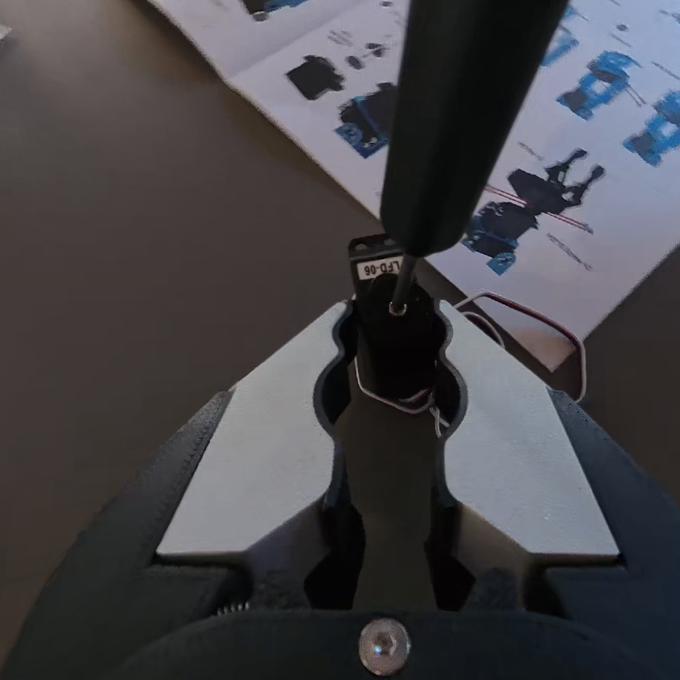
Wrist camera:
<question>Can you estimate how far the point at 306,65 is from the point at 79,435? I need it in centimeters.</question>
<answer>About 19.6 centimeters.</answer>
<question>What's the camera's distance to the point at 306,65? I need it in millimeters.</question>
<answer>I'd say 224 millimeters.</answer>
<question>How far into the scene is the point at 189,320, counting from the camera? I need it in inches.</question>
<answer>About 7.1 inches.</answer>
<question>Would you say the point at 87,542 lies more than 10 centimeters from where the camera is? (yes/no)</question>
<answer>no</answer>
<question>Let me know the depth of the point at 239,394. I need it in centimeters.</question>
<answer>Around 9.8 centimeters.</answer>
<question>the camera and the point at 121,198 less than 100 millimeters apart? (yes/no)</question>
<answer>no</answer>
